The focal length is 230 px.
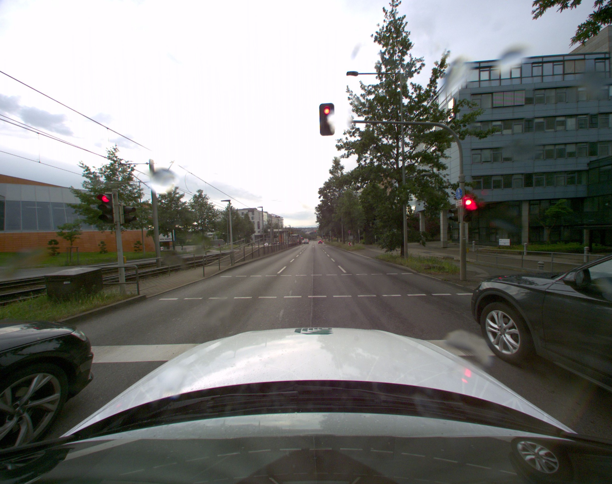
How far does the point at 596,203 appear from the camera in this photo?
28975 mm

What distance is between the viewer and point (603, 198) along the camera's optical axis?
28907mm

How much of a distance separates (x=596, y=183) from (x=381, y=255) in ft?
101

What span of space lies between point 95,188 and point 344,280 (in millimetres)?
32980

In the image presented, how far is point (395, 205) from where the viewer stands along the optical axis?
17.5 m

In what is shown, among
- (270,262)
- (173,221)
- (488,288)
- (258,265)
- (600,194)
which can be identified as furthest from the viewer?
(173,221)

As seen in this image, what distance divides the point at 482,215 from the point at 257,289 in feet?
129

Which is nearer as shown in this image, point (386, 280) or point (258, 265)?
point (386, 280)

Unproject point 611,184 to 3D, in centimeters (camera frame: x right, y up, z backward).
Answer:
(3446, 631, -2617)

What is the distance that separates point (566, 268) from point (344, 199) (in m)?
36.3

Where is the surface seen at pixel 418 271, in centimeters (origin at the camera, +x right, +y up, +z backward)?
(508, -144, -1071)

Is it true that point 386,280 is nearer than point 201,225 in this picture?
Yes

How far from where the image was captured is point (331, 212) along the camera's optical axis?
146 feet

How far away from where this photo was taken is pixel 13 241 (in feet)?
108

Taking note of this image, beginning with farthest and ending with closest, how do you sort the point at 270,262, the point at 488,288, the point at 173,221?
the point at 173,221 → the point at 270,262 → the point at 488,288

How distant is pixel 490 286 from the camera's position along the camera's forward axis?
2967 millimetres

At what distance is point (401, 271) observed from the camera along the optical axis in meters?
11.1

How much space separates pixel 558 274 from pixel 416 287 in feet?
17.8

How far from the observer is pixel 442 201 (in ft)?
41.7

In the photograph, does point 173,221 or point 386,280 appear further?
point 173,221

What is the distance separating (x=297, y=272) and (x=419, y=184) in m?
9.18

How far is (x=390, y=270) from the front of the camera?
11508mm

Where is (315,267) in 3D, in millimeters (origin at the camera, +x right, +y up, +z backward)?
(307, -1543, -13293)
